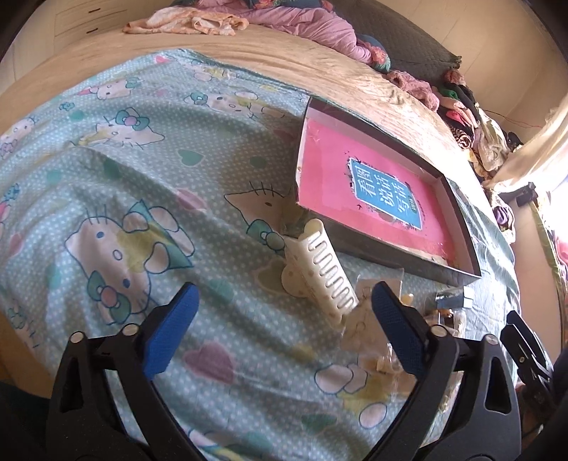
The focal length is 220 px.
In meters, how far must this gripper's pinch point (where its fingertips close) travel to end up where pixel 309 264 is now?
0.020

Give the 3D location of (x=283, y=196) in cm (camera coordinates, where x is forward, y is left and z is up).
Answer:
(20.7, 0.0, 2.8)

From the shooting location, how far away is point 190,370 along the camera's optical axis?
0.354 feet

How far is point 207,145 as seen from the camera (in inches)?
8.33

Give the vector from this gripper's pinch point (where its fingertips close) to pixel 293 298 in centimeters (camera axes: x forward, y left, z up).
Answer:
(2.5, -0.8, -1.9)

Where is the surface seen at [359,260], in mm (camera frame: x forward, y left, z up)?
(194, -71, -32)

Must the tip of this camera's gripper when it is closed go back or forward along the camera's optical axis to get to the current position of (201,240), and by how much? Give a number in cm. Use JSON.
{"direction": "forward", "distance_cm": 2.0}

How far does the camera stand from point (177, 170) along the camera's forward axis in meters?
0.174

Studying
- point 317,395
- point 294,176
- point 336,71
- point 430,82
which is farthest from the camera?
point 430,82

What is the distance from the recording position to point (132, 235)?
13.4cm

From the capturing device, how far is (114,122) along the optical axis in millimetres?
184

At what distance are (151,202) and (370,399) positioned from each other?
24.1cm

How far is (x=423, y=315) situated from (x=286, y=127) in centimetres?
28.4

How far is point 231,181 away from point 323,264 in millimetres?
113

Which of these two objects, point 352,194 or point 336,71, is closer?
point 352,194

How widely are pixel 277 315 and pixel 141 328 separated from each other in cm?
9.6

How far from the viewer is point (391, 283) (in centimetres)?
15.2

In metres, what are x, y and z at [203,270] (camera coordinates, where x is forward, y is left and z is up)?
(0.139, 0.054, -0.030)

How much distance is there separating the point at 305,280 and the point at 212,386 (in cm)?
9.7

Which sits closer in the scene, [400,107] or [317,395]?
[317,395]

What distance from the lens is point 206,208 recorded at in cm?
16.2

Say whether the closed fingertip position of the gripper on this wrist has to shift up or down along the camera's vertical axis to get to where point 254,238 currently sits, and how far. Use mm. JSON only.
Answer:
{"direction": "up", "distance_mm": 25}

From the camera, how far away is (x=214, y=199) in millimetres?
173

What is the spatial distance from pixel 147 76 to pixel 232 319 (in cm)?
38.4

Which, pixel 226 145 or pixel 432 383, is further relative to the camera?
pixel 226 145

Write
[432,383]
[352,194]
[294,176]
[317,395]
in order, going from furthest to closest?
[352,194], [294,176], [317,395], [432,383]

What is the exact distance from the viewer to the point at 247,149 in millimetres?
223
